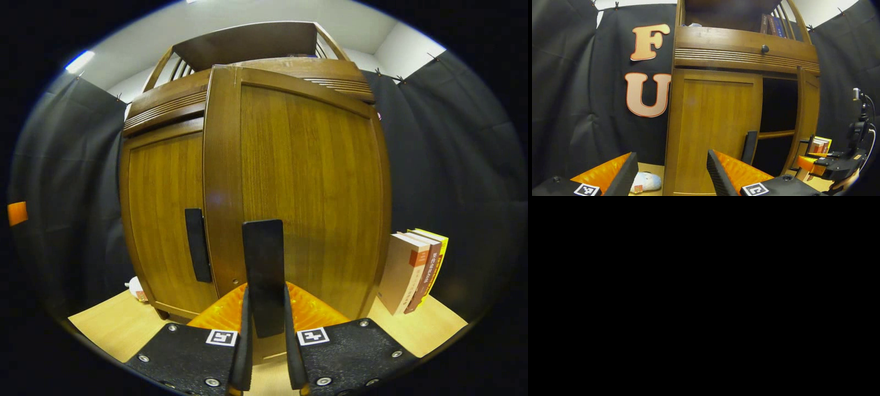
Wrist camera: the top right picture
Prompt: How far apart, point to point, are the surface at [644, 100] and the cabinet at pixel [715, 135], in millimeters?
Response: 672 millimeters

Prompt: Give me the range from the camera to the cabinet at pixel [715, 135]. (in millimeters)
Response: 447 millimeters

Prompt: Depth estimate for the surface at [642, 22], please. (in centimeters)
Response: 96.2 centimeters

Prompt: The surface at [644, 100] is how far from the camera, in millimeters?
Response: 935 millimeters

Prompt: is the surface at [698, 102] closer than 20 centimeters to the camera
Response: no

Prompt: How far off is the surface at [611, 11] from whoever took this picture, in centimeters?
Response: 93.2 centimeters

